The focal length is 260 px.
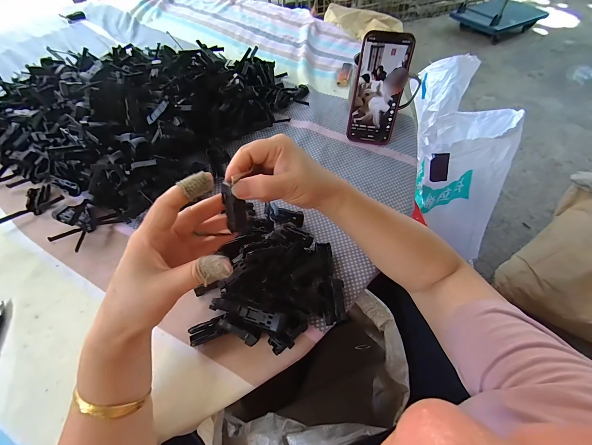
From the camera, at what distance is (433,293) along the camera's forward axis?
0.311 m

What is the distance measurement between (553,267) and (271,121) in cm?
122.8

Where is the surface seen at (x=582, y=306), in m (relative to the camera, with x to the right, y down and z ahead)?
(1.003, 0.293, 0.919)

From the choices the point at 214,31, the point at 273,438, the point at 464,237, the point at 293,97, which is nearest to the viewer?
the point at 273,438

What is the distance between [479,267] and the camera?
1.199 m

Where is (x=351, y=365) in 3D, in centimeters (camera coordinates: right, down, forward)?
(13.9, 36.0, 66.0)

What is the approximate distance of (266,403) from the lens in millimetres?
741

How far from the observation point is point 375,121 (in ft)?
1.474

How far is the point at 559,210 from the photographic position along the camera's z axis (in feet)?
3.711

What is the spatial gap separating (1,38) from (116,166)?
2.492 ft

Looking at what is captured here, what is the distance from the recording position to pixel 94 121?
1.189 feet

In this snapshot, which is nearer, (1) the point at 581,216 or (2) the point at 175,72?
(2) the point at 175,72

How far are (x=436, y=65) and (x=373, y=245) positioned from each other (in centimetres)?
102.7

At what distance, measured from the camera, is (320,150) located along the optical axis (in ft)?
1.495

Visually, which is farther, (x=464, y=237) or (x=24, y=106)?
(x=464, y=237)

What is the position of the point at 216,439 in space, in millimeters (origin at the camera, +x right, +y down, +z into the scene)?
(-121, 330, 400)

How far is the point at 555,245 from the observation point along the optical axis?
3.472 feet

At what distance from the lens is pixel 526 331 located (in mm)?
240

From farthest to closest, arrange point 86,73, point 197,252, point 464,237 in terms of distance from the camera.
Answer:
1. point 464,237
2. point 86,73
3. point 197,252

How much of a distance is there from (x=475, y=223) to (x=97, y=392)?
1.087 meters

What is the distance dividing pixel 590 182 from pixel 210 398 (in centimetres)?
150.5

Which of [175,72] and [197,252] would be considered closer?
[197,252]

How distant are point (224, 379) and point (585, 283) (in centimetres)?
126.9
